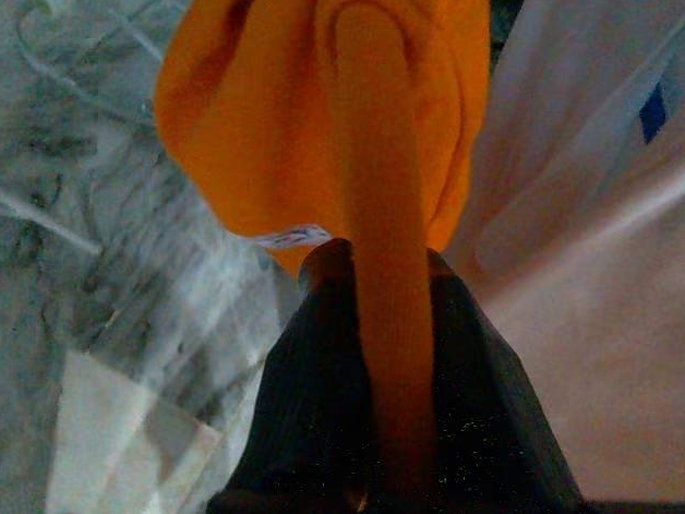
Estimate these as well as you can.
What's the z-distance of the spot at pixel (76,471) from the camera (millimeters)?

It's roughly 708 mm from the lens.

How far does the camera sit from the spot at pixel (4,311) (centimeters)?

The camera is 83.0 cm from the spot at pixel (4,311).

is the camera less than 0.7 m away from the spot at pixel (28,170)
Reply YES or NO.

NO

